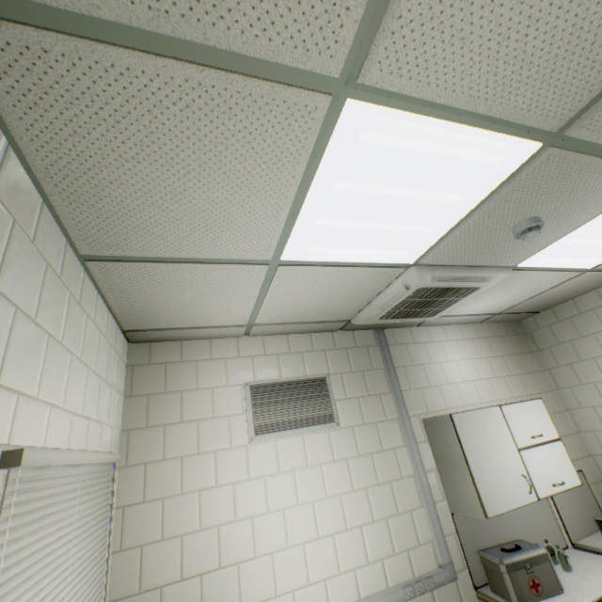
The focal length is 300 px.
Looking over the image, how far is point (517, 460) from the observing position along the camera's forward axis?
2.70 meters

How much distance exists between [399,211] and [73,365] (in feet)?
5.77

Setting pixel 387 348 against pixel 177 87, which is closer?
pixel 177 87

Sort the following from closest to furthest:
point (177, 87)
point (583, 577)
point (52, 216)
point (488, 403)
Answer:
point (177, 87) → point (52, 216) → point (583, 577) → point (488, 403)

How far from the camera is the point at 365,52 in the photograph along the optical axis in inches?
34.7

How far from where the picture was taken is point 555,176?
1509mm

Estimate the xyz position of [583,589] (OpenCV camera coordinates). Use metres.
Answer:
(2.13, 2.18, 2.27)

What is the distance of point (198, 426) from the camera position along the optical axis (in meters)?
2.45

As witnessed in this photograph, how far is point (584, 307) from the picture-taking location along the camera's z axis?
3.49 m

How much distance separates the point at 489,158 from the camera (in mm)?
1326

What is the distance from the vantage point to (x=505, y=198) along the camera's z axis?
160 centimetres

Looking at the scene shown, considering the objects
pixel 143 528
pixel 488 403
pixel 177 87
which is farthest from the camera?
pixel 488 403

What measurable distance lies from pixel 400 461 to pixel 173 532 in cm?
195

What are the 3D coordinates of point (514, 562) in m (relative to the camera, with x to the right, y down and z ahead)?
(1.63, 2.01, 2.31)

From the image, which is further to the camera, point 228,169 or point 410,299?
point 410,299

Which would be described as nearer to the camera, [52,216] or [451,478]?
[52,216]

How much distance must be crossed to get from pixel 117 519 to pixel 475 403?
3465 millimetres

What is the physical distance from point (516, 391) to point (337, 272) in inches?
121

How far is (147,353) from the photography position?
8.48ft

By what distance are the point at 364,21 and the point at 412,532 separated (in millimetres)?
3339

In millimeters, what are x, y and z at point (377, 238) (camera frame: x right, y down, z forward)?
(445, -363, 1748)

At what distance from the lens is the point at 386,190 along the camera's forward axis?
1400 mm

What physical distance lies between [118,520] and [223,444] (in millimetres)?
805
